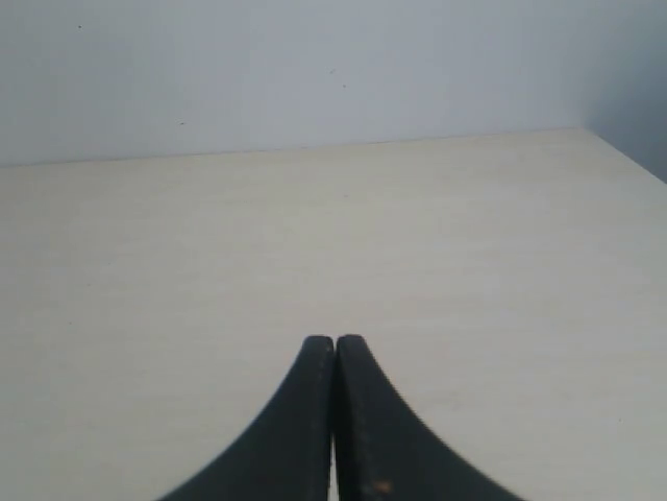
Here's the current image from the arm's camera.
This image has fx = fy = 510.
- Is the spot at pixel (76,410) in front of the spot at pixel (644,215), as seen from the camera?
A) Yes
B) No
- A
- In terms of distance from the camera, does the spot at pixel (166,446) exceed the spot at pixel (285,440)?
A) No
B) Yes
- B
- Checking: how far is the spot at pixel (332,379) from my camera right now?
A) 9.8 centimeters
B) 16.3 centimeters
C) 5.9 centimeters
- A
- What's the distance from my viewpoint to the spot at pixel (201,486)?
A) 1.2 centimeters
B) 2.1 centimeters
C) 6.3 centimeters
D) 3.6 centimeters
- C
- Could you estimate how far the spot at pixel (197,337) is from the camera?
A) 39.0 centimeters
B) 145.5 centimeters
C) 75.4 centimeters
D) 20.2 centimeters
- A
